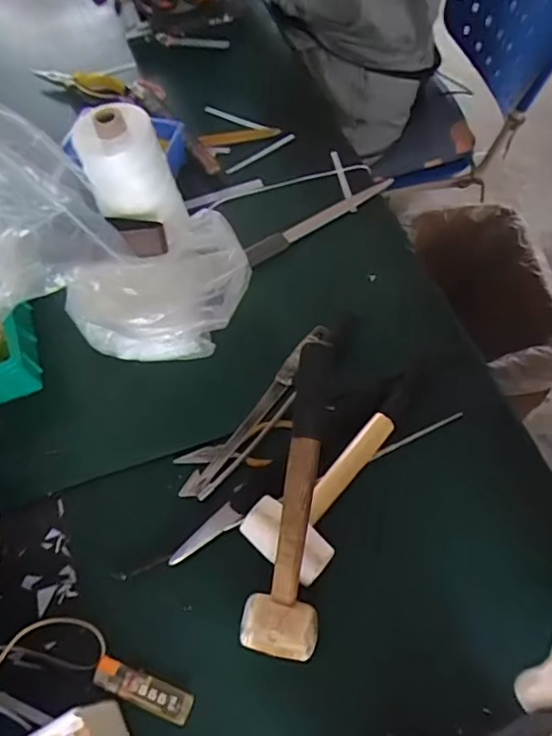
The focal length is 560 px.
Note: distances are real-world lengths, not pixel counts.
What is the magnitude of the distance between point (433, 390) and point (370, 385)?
6.4 centimetres

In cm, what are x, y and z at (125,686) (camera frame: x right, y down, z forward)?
(-12.7, 26.8, 46.8)

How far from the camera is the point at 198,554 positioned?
51.5cm

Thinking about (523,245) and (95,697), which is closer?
(95,697)

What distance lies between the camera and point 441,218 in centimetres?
108.4

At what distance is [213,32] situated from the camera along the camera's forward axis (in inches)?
35.09

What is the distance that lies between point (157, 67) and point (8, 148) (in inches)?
15.80

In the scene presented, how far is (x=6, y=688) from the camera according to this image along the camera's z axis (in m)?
0.49

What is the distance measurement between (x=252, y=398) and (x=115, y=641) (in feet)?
1.32

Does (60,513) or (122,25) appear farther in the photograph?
(122,25)

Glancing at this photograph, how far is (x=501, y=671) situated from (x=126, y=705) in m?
0.31

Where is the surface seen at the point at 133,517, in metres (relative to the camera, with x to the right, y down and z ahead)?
(-0.137, 0.143, 0.533)

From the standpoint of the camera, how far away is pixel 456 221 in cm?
108.1

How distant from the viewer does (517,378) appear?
0.95m

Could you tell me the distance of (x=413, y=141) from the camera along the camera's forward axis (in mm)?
1115

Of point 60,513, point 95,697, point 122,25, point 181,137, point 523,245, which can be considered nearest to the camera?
point 95,697

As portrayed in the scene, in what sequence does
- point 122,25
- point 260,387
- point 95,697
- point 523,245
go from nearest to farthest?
point 95,697 < point 260,387 < point 122,25 < point 523,245

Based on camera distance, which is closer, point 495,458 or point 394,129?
point 495,458

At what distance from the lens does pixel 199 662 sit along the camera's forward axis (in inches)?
18.79

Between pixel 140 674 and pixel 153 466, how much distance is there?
18.4cm

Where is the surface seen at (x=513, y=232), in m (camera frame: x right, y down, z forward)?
(0.456, -0.259, 1.068)

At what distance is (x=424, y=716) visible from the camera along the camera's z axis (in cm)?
45.0

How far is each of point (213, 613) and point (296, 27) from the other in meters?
0.95
